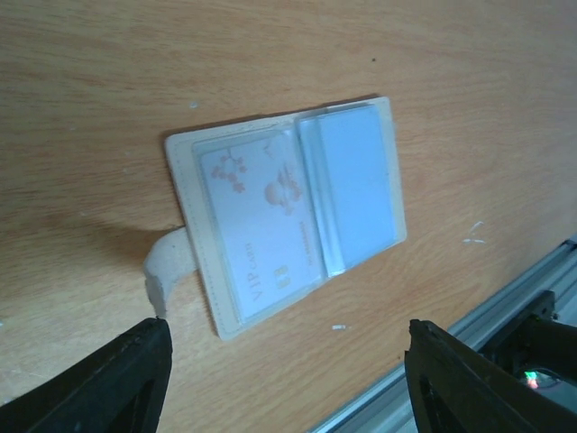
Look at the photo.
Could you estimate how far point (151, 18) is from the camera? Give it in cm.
15 centimeters
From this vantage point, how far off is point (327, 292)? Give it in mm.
226 millimeters
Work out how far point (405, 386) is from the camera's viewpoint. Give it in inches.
12 inches
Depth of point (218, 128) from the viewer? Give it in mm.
169 millimeters
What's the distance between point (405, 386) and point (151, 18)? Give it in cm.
31 centimeters
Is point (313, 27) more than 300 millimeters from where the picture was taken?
no
